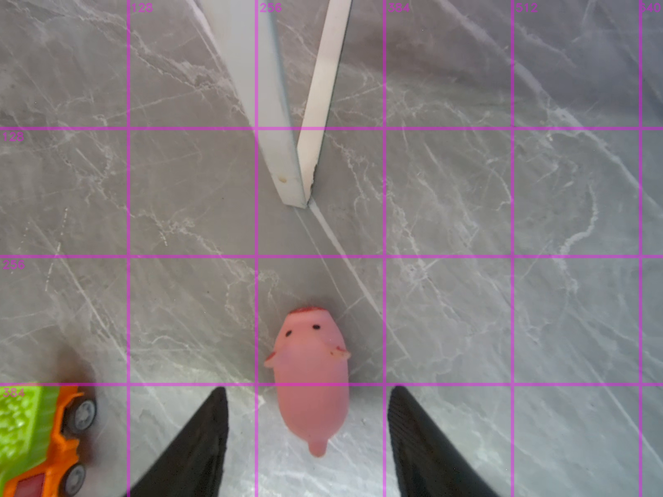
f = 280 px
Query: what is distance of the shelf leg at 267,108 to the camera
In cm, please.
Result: 6.1 centimetres
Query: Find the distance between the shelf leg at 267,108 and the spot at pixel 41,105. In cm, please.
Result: 17.4 centimetres
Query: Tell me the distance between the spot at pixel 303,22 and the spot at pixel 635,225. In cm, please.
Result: 19.1 centimetres
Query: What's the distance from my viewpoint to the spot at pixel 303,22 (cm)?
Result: 15.2 centimetres
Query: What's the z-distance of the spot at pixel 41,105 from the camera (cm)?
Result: 14.2 centimetres
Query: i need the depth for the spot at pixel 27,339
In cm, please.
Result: 12.7 centimetres
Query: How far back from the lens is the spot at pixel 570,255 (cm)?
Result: 14.0 centimetres
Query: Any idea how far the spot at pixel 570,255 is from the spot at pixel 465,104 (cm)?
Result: 8.4 centimetres
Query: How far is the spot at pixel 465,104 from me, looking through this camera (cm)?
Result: 14.9 centimetres
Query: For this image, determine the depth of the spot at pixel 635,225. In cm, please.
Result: 14.3 centimetres
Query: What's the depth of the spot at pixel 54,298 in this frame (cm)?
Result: 13.0 centimetres
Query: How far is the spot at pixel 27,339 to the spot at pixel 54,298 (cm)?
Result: 2.2 centimetres
